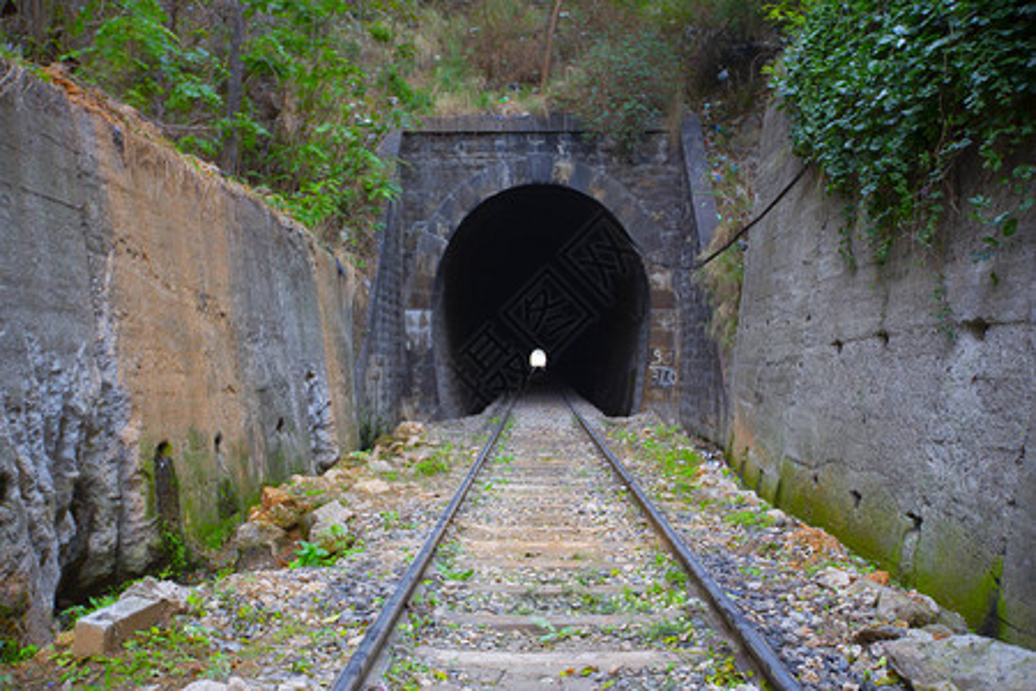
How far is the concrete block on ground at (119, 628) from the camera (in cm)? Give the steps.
Edges: (70, 648), (169, 603)
Physical size ≈ 43.6 cm
Apparent size = √((169 − 70)² + (648 − 603)²) = 109 px
Focal length ≈ 680 px
Distance from the camera = focal length × physical size ÷ apparent size = 680 × 43.6 ÷ 109 = 272.0 cm
